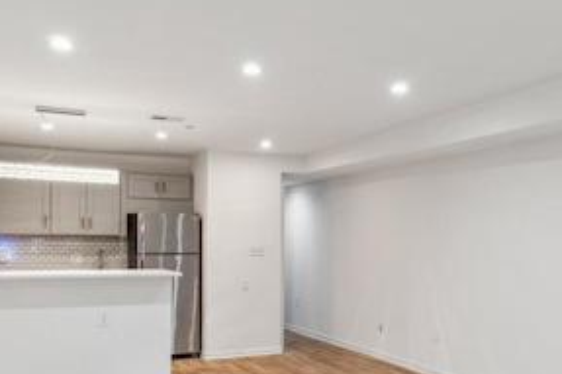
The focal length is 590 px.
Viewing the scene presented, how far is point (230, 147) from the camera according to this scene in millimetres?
7102

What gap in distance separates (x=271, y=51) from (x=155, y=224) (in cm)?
394

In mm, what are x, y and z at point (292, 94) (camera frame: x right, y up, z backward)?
(105, 707, -4680)

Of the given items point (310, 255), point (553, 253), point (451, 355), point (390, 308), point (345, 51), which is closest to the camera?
point (345, 51)

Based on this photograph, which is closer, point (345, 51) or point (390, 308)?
point (345, 51)

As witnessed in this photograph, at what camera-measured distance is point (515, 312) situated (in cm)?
500

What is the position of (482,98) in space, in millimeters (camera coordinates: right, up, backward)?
(1639, 701, -4738)

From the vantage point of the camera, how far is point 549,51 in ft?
11.7

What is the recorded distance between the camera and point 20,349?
16.0ft

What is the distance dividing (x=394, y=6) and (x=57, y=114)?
3574 millimetres

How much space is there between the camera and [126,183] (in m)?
7.66

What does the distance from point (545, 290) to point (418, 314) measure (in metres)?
1.75

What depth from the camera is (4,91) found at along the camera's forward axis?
469 cm

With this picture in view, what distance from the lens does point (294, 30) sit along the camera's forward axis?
3339 mm

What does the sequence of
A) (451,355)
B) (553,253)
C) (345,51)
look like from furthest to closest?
(451,355), (553,253), (345,51)

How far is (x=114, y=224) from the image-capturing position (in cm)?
756

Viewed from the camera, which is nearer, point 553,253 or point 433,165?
point 553,253

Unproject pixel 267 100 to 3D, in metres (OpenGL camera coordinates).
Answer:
(-0.10, 0.69, -4.86)

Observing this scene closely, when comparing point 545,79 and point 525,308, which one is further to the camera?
point 525,308

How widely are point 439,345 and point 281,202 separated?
2751 mm

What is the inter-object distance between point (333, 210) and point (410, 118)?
2827mm

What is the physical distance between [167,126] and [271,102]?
4.78 feet

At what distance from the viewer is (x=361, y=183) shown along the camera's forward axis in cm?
751
